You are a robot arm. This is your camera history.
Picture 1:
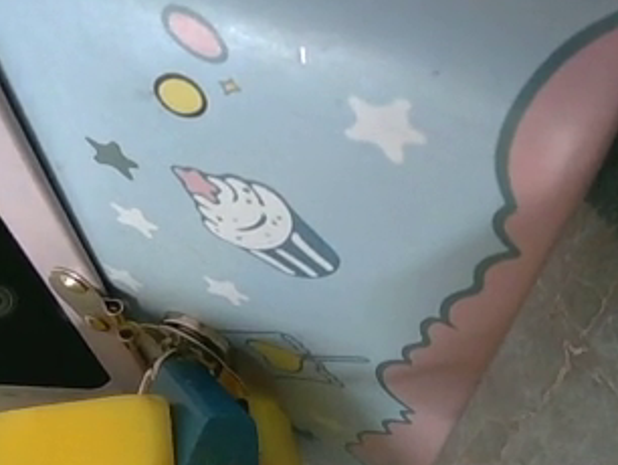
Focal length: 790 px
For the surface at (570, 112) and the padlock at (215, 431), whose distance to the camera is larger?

The padlock at (215, 431)

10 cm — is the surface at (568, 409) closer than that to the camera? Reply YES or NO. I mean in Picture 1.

NO

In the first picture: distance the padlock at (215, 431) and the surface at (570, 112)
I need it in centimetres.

7.7 cm

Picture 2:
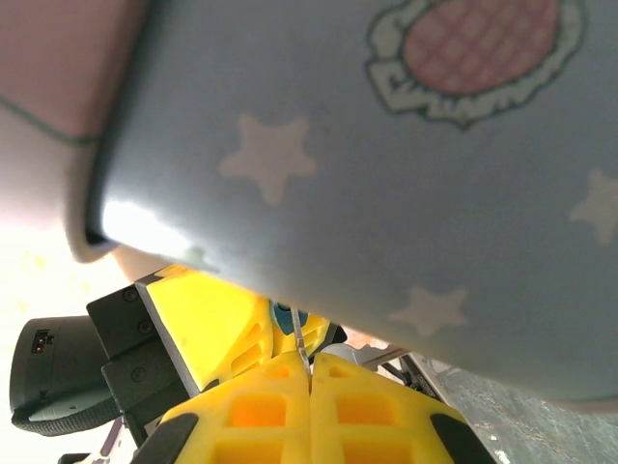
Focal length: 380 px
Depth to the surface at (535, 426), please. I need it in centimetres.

23.3 cm

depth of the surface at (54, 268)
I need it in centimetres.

69.9 cm

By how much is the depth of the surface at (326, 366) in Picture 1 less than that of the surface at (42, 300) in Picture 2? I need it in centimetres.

59.1 cm

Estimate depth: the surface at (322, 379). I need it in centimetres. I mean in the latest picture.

7.6 cm

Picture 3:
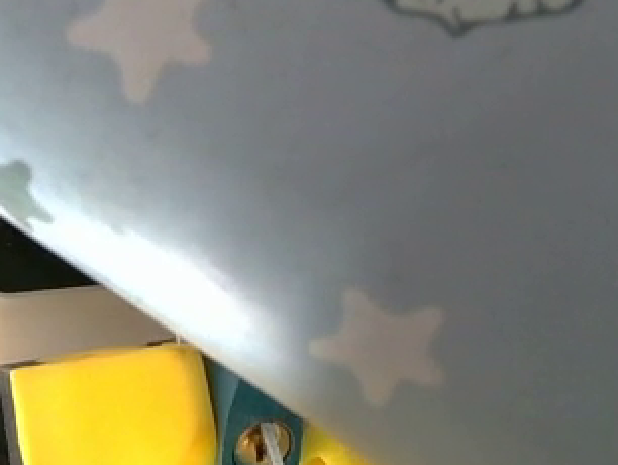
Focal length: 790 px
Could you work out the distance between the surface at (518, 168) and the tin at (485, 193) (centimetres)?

0.3 cm

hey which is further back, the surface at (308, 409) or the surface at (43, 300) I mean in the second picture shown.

The surface at (43, 300)

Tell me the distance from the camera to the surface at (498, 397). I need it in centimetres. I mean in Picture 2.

27.4 cm

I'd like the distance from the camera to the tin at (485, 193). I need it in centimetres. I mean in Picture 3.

5.7 cm

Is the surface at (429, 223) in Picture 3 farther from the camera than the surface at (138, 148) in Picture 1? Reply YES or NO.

NO

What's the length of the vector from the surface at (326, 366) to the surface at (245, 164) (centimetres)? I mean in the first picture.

4.1 cm

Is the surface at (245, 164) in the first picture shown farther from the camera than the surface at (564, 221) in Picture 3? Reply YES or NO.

YES

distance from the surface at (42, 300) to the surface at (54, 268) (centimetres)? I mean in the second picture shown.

6.8 cm

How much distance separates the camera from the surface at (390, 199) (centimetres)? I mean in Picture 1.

8.2 cm

